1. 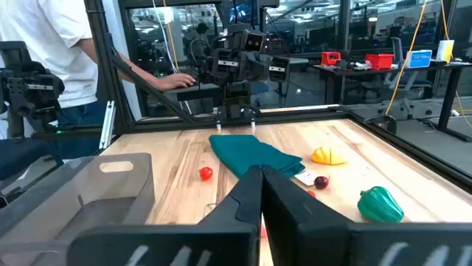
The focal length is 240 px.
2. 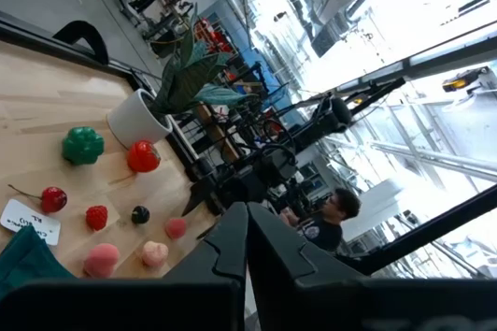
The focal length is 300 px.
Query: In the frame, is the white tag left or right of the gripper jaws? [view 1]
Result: right
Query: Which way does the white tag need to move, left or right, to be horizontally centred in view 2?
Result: right
